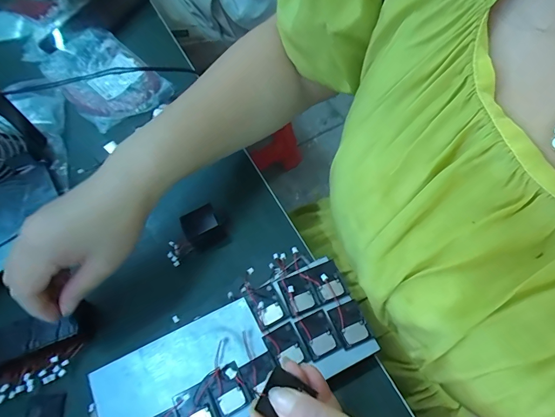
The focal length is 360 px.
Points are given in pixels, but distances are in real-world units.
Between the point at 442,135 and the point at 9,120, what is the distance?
16.16 inches

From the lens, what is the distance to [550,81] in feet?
0.518

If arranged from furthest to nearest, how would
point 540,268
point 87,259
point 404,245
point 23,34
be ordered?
point 23,34, point 87,259, point 404,245, point 540,268

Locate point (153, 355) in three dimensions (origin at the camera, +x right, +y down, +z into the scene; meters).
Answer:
(-0.092, 0.109, 0.271)

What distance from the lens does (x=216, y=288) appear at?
12.72 inches

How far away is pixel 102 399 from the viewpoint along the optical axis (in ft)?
0.847

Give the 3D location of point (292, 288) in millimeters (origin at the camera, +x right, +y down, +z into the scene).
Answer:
(12, 61, 280)

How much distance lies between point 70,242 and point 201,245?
121mm

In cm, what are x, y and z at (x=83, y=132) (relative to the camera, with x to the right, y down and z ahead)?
(-23.3, -9.1, 43.8)

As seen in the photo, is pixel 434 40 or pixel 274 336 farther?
pixel 274 336

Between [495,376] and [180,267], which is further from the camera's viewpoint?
[180,267]

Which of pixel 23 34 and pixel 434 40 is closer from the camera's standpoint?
pixel 434 40

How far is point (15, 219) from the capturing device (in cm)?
37.8

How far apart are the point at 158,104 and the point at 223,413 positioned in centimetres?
34.9

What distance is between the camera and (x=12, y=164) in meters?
0.403

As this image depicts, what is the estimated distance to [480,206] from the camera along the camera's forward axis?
17.2 cm

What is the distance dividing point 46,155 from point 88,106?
8.0 centimetres

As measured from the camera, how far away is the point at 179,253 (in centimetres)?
34.1

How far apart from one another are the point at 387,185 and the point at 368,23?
4.47 inches

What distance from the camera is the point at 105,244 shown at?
0.260m

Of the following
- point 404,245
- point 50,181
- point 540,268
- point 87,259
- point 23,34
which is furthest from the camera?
point 23,34

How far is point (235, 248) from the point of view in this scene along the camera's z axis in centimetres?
34.3

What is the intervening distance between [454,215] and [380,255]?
0.047 metres
